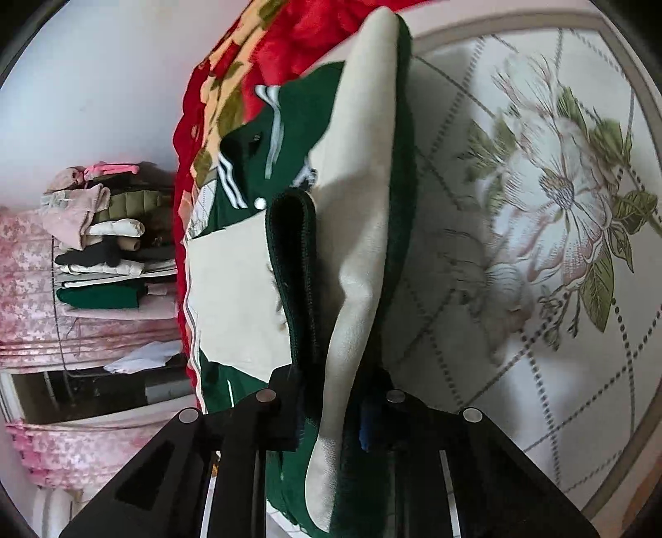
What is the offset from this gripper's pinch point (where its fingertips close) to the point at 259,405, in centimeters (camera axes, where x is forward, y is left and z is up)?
(-5.8, 2.2, -0.3)

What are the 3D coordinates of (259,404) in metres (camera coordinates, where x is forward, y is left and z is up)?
(0.071, 0.021, -0.039)

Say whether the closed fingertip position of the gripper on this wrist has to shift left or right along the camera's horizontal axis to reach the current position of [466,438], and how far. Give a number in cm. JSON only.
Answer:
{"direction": "right", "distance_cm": 4.1}

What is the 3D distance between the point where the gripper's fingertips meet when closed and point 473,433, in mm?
86

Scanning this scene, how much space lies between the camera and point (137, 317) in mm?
1242

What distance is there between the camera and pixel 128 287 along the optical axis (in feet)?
4.016

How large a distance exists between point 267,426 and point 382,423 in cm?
3.5

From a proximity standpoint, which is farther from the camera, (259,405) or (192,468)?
(259,405)

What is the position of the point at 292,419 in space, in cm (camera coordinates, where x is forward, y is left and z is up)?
(6.9, 1.0, -4.2)

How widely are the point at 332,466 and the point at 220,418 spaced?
0.047 metres

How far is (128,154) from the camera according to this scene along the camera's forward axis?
0.995m

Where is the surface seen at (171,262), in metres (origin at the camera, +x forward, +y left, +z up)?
(1.364, 0.949, 0.112)

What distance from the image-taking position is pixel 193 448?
51 millimetres

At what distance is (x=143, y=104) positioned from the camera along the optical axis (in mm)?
664

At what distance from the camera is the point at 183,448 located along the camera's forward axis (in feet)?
0.162

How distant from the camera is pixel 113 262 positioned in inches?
43.34

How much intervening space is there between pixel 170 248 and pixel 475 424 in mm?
1693

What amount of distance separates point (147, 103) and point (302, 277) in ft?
4.001

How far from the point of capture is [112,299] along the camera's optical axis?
3.716 ft

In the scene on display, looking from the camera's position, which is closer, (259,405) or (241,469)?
(241,469)

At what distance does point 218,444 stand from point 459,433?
0.073 meters

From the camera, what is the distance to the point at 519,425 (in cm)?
7.1

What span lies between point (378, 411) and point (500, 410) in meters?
0.063
